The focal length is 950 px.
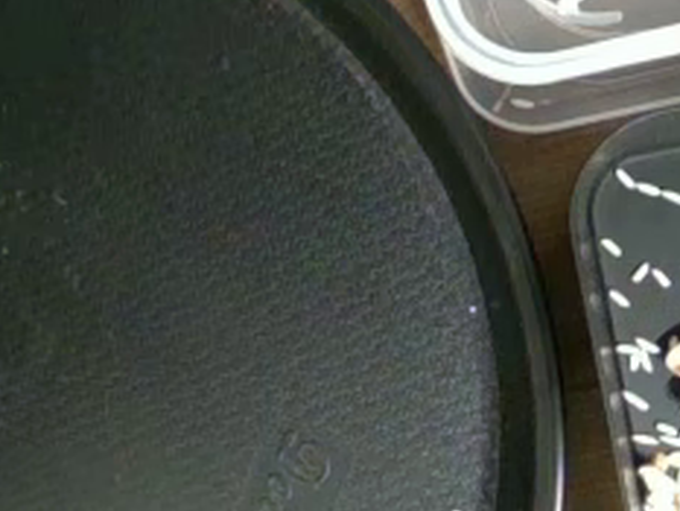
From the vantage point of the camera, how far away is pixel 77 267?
0.961 ft

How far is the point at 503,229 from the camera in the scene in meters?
0.26

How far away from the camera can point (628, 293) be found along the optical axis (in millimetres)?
270

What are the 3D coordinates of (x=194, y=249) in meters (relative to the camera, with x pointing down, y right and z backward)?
(-0.002, -0.045, -0.287)

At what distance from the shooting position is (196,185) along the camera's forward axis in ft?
0.94

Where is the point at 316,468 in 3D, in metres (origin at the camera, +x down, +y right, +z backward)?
(0.063, -0.008, -0.286)

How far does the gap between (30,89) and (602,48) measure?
0.17 m

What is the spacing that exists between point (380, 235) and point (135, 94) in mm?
86

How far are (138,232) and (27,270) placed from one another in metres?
0.04

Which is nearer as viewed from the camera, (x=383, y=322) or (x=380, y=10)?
(x=380, y=10)

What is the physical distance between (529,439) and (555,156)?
78 mm

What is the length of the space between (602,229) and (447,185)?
44 mm

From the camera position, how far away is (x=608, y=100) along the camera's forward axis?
0.27 meters

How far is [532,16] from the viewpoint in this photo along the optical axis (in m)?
0.27

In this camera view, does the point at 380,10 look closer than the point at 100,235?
Yes

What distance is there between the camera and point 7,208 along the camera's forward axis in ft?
0.97

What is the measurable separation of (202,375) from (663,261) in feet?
0.45

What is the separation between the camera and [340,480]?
11.23 inches

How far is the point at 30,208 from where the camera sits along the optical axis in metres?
0.29

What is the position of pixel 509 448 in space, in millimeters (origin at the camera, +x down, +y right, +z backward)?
(54, 47, -273)

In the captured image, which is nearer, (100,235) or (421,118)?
(421,118)
